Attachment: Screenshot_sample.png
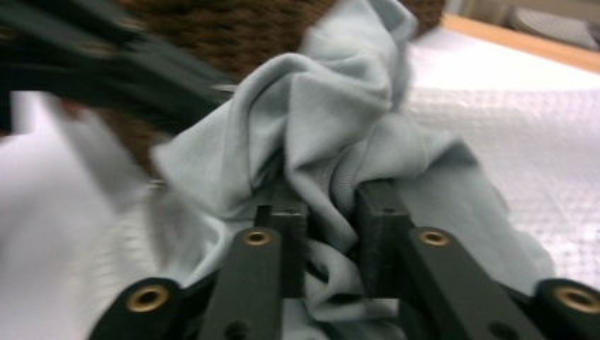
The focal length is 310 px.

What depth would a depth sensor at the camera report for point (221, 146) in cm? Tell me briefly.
Looks like 8.7cm.
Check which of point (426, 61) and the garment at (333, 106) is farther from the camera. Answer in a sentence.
That would be point (426, 61).
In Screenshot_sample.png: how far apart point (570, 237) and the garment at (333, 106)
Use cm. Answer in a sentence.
It comes to 18.8cm.
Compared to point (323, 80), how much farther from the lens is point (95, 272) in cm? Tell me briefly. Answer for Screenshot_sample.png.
Close to 9.3cm.
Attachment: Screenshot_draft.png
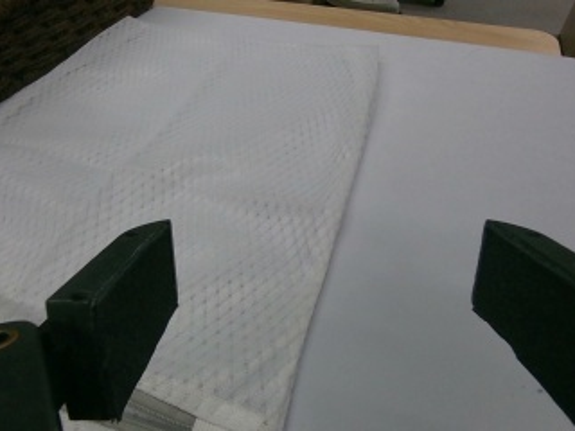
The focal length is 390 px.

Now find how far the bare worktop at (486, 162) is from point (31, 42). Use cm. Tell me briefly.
About 36.4cm.
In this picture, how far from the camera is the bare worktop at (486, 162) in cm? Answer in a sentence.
That's 24.7cm.
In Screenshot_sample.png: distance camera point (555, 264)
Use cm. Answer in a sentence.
I'd estimate 16.8cm.
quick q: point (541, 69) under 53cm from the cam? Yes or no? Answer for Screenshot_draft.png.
Yes.
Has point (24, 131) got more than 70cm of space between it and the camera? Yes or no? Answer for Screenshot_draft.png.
No.
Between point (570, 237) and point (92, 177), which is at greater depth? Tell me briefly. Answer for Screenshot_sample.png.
Point (92, 177), I'd say.
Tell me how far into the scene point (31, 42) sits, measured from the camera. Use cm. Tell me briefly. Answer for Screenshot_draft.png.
Roughly 32.2cm from the viewpoint.
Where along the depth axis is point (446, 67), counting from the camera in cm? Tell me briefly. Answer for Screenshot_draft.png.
32.5cm.
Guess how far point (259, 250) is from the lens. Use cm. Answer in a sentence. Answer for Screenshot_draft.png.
It's about 20.9cm away.
